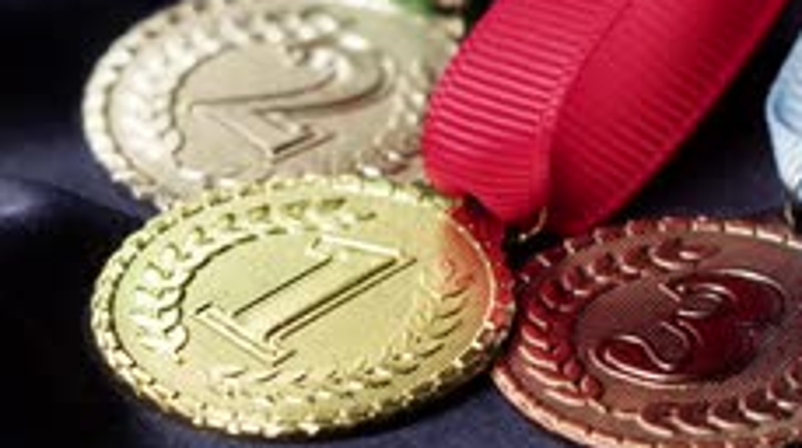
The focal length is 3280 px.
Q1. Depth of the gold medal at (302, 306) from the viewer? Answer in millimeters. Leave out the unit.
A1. 392

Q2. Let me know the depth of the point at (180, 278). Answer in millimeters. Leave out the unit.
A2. 395

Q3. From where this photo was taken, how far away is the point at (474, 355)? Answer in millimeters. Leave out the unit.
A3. 384

